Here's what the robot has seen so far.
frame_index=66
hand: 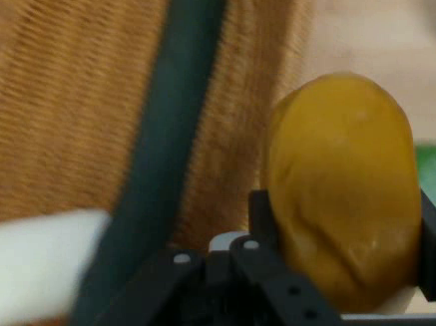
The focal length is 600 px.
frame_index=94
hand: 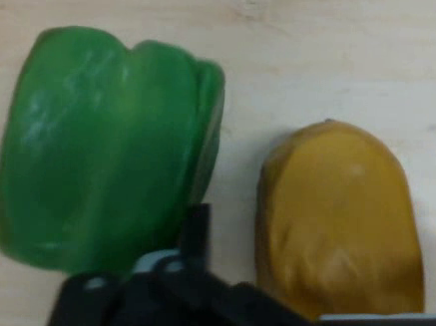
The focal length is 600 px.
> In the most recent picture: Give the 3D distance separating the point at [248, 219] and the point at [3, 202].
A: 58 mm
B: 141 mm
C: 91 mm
C
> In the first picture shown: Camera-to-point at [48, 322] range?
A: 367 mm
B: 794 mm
A
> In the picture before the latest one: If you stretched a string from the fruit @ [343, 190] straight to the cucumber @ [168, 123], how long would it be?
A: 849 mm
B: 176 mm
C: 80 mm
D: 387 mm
B
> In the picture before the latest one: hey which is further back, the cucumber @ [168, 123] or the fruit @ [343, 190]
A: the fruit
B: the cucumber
B
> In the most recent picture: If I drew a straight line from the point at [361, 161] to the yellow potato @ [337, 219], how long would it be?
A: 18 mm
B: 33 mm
A
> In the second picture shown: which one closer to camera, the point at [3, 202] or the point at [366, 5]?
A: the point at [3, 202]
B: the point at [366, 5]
A
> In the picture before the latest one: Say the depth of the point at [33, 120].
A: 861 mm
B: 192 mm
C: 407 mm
C
